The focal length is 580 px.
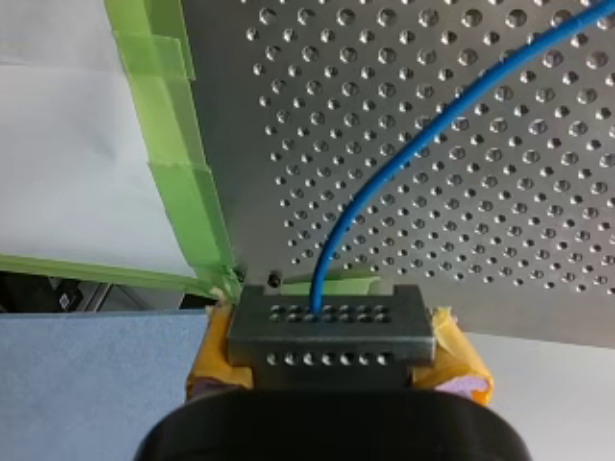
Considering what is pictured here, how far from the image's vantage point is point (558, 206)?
349 millimetres

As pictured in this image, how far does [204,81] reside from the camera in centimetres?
33.6

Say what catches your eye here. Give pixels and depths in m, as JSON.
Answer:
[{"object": "white sheet", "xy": [25, 123], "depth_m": 0.402}]

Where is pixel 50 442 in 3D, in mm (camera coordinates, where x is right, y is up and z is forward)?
(-275, -228, 624)

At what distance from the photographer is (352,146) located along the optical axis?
0.351 meters

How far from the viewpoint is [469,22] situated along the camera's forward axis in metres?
0.277

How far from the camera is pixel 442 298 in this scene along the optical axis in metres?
0.432

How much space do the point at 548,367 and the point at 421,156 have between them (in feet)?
0.810

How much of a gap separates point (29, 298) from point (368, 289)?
72.6cm

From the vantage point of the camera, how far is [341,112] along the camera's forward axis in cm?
33.0

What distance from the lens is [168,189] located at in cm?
40.9

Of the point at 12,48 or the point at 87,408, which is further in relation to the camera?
the point at 87,408

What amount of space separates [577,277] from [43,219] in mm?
407

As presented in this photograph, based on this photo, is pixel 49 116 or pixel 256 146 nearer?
pixel 256 146

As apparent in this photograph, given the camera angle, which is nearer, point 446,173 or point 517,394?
point 446,173

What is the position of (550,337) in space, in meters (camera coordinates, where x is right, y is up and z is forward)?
(0.186, -0.081, 0.437)

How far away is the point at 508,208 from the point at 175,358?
329 millimetres

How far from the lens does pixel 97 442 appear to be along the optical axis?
621 mm
